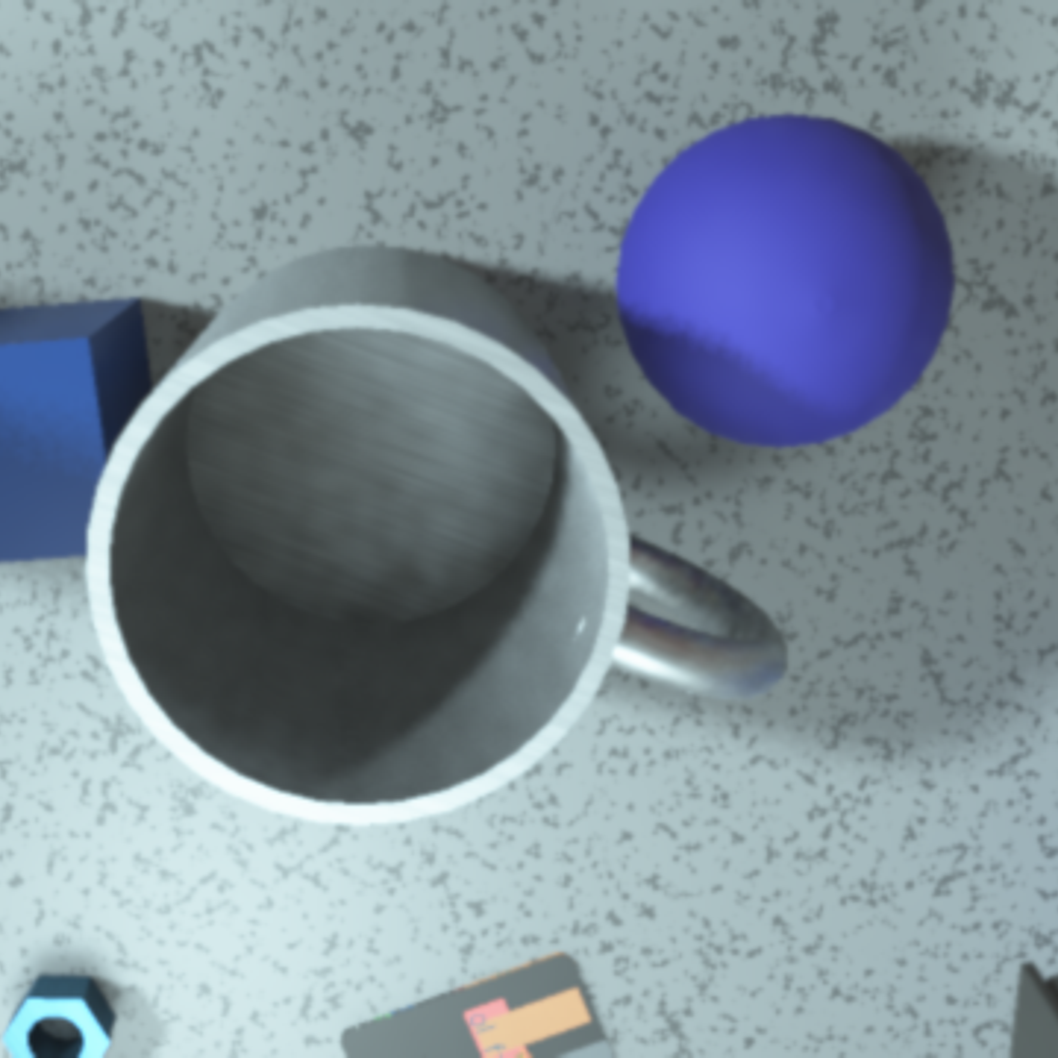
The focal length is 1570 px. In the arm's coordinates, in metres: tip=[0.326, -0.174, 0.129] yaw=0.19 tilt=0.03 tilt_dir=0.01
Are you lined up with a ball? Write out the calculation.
Ball: at (786, 280)
Going straight down, the gripper lands at: (421, 483)
Error right in the picture ≈ 0.056 m
Error up in the picture ≈ 0.045 m
Picture right, in the arm's axes = (cos(yaw), sin(yaw)) = (cos(0.19), sin(0.19)) = (0.982, 0.189)
Picture up, in the arm's axes = (-sin(yaw), cos(yaw)) = (-0.189, 0.982)
Move = error right · picture right + error up · picture up = 0.056 · (0.982, 0.189) + 0.045 · (-0.189, 0.982) = (0.046, 0.055) m
Goal = tip + move = (0.326, -0.174) + (0.046, 0.055) = (0.372, -0.119) m
Length of the move = √(0.046² + 0.055²) = 0.072 m
Lined up (within 0.02 m)? 0.072 ≥ 0.02, so no
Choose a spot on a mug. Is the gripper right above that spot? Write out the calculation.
Mug: at (383, 551)
Going straight down, the gripper lands at: (421, 483)
Error right in the picture ≈ -0.007 m
Error up in the picture ≈ -0.014 m
Picture right, in the arm's axes = (cos(yaw), sin(yaw)) = (cos(0.19), sin(0.19)) = (0.982, 0.189)
Picture up, in the arm's axes = (-sin(yaw), cos(yaw)) = (-0.189, 0.982)
Move = error right · picture right + error up · picture up = -0.007 · (0.982, 0.189) + (-0.014) · (-0.189, 0.982) = (-0.004, -0.015) m
Goal = tip + move = (0.326, -0.174) + (-0.004, -0.015) = (0.322, -0.189) m
Length of the move = √((-0.004)² + (-0.015)²) = 0.016 m
Lined up (within 0.02 m)? 0.016 < 0.02, so yes
